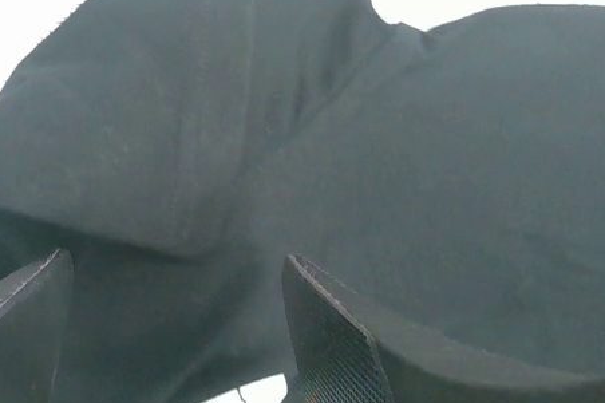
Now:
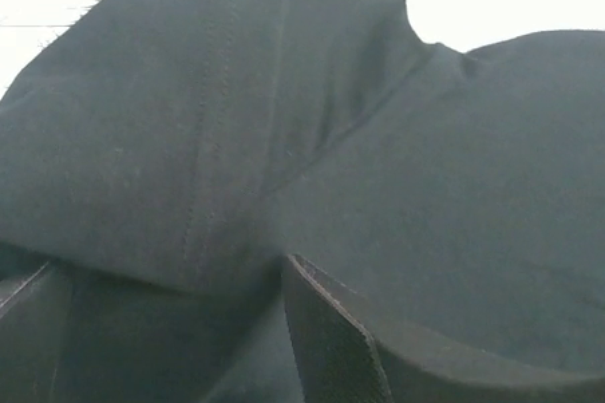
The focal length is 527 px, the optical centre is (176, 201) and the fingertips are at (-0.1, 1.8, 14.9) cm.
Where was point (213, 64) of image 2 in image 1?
[192, 50]
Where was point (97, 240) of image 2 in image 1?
[91, 209]
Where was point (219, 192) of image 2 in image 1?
[203, 165]
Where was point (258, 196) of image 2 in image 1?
[240, 167]
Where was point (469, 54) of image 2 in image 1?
[429, 31]
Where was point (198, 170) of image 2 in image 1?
[182, 146]
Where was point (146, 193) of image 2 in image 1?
[135, 167]
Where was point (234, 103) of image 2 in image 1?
[213, 84]
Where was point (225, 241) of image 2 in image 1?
[210, 209]
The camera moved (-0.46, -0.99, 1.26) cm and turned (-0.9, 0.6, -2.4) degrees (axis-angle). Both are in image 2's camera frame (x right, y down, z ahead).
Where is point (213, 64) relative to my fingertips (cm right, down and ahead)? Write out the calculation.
Same point in image 1: (192, 50)
Lens distortion: small
Corrected for the turn = (192, 50) rotated by (0.9, -0.6, 2.4) degrees = (193, 42)
Parallax in y = 42 - 64 = -22 px
Pixels from centre = 42 - 201 = -159 px
Depth = (focal length · move down - pixels from centre · move ahead) / parallax = (527 · (-0.99) - (-159) · 1.26) / (-22) = (-521.73 - (-200.34)) / (-22) = -321.39 / (-22) = 14.6 cm
Right of the camera = (x - centre x) · depth / focal length = (213 - 176) · 14.6 / 527 = 1.0 cm
Down from the camera = (y - centre y) · depth / focal length = (64 - 201) · 14.6 / 527 = -3.8 cm
Offset = (right, down, depth) - fingertips = (1.0, -3.8, 14.6) - (-0.1, 1.8, 14.9) = (1.1, -5.6, -0.3) cm
Between the fingers? no
